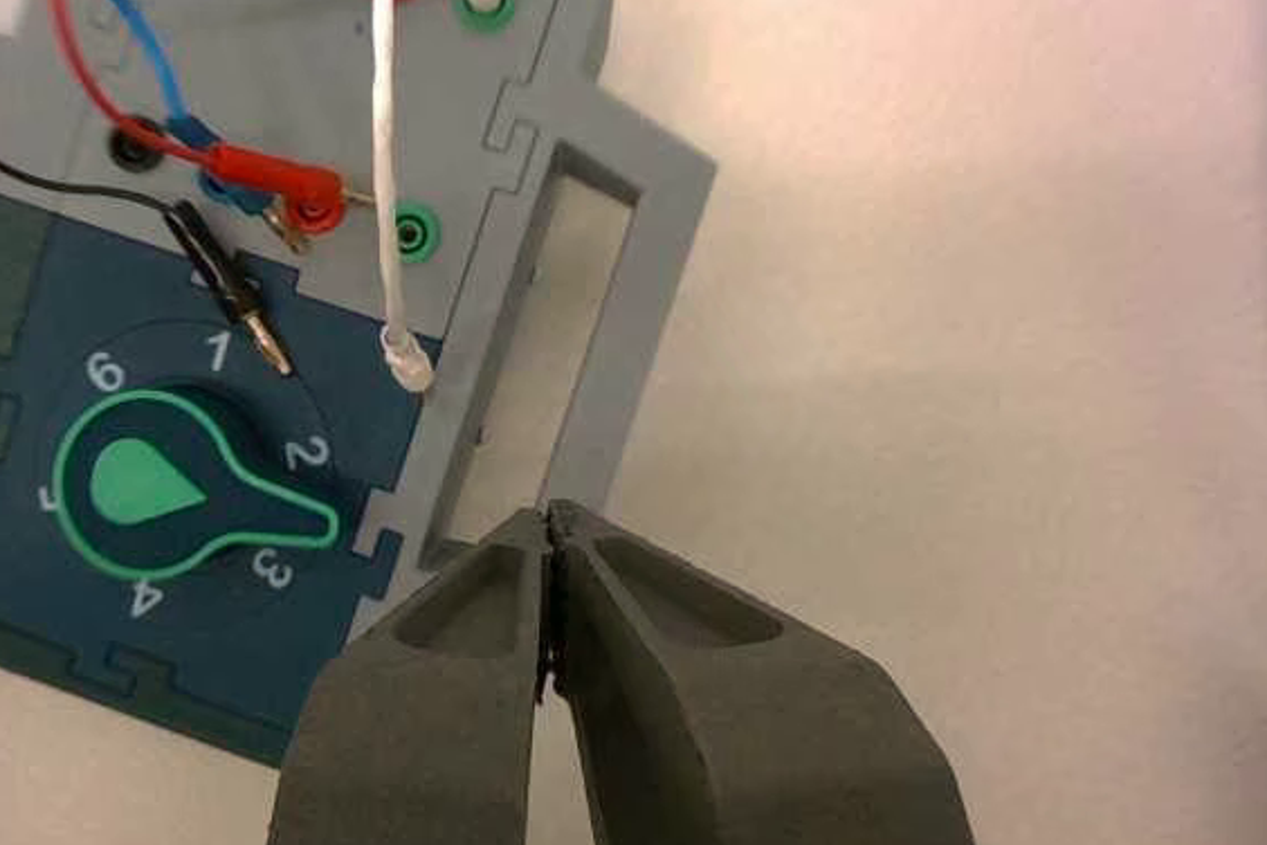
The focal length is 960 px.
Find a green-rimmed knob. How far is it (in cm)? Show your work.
Position in the image: (169, 493)
Endpoints: (174, 389), (205, 559)
Apparent size = √((205 - 174)² + (559 - 389)²) = 173 px
Actual size ≈ 3.7 cm
Distance = focal length · actual size / apparent size = 960 · 3.7 / 173 = 20.5 cm
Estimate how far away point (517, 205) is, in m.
0.222
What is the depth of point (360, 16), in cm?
22.4
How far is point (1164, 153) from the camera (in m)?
0.293
